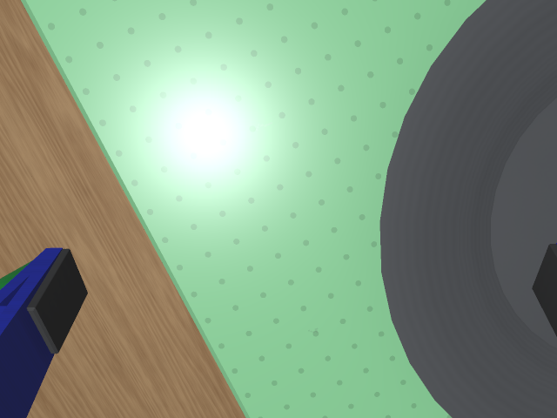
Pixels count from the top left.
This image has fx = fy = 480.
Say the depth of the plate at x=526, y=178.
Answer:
around 6.1 in
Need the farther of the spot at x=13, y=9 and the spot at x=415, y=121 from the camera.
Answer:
the spot at x=13, y=9
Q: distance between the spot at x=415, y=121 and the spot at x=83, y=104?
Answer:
around 4.1 in
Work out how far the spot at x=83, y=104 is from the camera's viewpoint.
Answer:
around 6.1 in
